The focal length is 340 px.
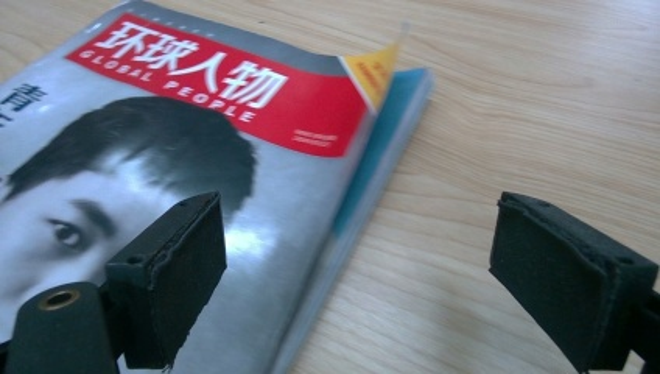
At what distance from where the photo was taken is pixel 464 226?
0.450ft

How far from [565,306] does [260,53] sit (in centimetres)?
18.5

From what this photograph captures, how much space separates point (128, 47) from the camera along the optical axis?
0.206 m

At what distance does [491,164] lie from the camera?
15.2cm

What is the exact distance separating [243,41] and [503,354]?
20.2 cm

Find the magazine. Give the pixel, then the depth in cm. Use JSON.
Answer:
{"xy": [257, 147], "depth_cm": 15.7}

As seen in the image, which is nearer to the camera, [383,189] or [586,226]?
[586,226]

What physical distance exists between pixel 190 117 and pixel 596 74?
0.704 ft

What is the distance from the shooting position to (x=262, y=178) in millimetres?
147

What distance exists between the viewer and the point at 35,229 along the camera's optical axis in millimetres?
135

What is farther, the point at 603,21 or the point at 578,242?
the point at 603,21

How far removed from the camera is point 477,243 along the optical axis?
133 millimetres

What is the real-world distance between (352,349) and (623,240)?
4.46 inches

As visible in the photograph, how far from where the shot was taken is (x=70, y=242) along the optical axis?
0.432 feet

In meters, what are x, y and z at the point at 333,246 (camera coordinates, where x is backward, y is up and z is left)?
(-0.133, -0.024, -0.002)

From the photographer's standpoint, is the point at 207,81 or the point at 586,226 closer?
the point at 586,226

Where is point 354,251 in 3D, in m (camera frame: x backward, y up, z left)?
(-0.133, -0.026, -0.010)

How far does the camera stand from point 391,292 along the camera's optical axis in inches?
4.90
